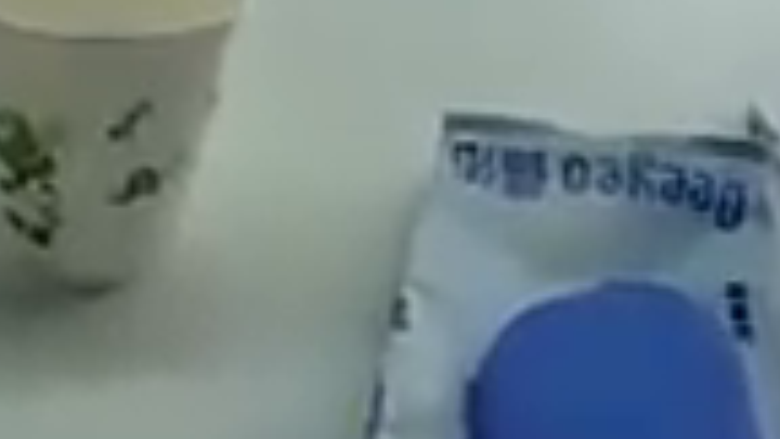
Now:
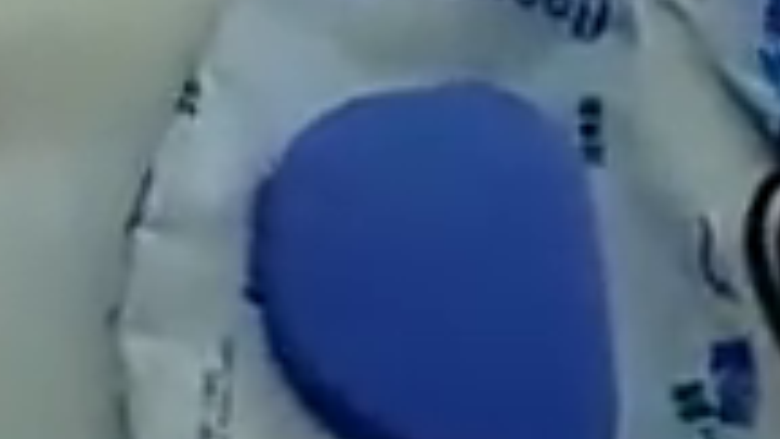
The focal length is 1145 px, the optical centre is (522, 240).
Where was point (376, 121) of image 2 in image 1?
[559, 322]
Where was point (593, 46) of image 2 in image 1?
[734, 234]
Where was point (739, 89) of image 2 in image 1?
out of view
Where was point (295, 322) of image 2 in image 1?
out of view
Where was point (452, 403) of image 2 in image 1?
out of view
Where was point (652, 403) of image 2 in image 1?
out of view
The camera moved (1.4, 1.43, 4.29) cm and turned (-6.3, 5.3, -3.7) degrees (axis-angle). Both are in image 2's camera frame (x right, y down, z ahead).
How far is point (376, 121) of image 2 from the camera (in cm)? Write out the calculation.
In image 1: (559, 322)
Lens distortion: small
With the camera's turn undone = (559, 322) rotated by (6.3, -5.3, 3.7) degrees = (452, 195)
Shift in x = 452 - 376 = 76 px
Pixels from centre = 452 - 522 = -70 px
Depth = (focal length × move right - pixels from centre × move ahead) / shift = (1145 × 1.4 - (-70) × 4.29) / 76 = (1603 - (-300.3)) / 76 = 1903.3 / 76 = 25.0 cm
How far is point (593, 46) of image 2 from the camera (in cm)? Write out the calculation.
In image 1: (734, 234)
Lens distortion: small
With the camera's turn undone = (734, 234) rotated by (6.3, -5.3, 3.7) degrees = (631, 119)
Shift in y = 119 - 46 = 73 px
Pixels from centre = 119 - 240 = -121 px
Depth = (focal length × move down - pixels from centre × move ahead) / shift = (1145 × 1.43 - (-121) × 4.29) / 73 = (1637.35 - (-519.09)) / 73 = 2156.44 / 73 = 29.5 cm
